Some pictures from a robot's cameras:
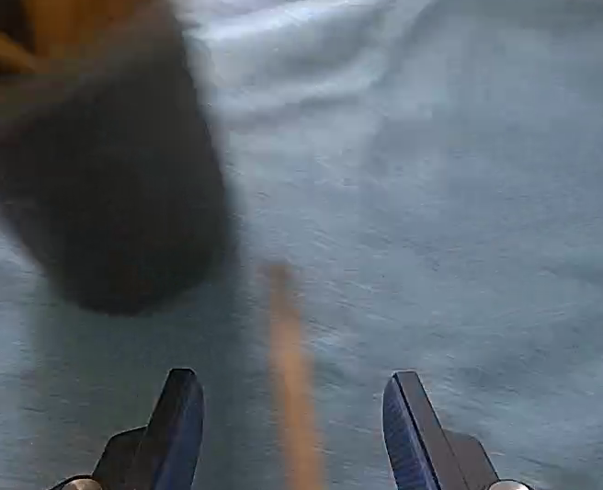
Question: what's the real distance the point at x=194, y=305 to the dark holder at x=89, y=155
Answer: I get 2.8 inches.

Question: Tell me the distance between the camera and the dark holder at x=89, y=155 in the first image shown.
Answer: Depth: 4.8 inches.

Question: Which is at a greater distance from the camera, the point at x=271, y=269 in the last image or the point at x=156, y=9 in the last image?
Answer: Farther: the point at x=271, y=269 in the last image

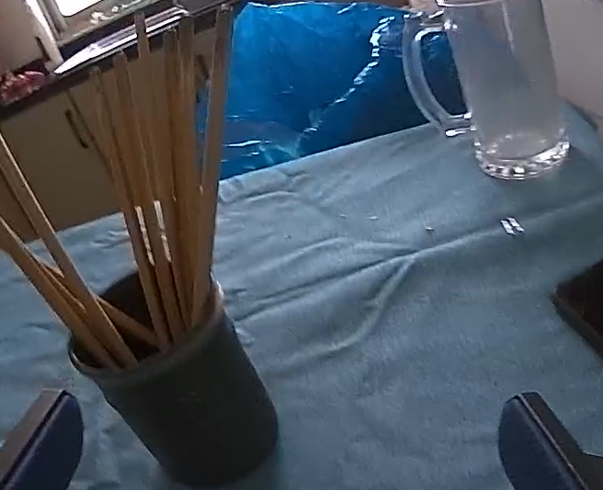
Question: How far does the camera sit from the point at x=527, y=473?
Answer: Estimated at 3.7 inches.

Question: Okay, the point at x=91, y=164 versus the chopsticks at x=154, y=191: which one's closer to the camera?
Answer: Pretty sure it's the chopsticks at x=154, y=191.

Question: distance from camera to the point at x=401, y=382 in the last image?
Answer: 12.0 inches from the camera.

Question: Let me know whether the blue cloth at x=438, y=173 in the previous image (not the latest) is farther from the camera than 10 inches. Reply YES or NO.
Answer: NO.

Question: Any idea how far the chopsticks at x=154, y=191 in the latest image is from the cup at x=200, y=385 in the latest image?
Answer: I'd say 3.8 inches.

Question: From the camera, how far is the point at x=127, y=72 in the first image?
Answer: The point at x=127, y=72 in the first image sits about 4.4 inches away.

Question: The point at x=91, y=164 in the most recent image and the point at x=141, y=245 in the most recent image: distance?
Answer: About 56.4 inches, straight-line.

